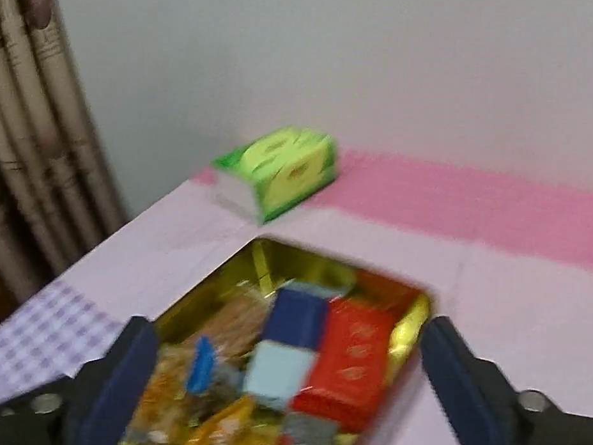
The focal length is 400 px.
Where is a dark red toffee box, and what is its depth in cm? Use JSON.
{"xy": [342, 389], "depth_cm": 24.8}
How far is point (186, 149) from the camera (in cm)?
79.5
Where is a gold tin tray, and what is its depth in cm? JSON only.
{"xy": [267, 261], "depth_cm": 37.0}
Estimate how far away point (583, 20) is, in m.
0.30
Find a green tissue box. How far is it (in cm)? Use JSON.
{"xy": [264, 178], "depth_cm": 44.1}
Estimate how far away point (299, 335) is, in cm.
29.2
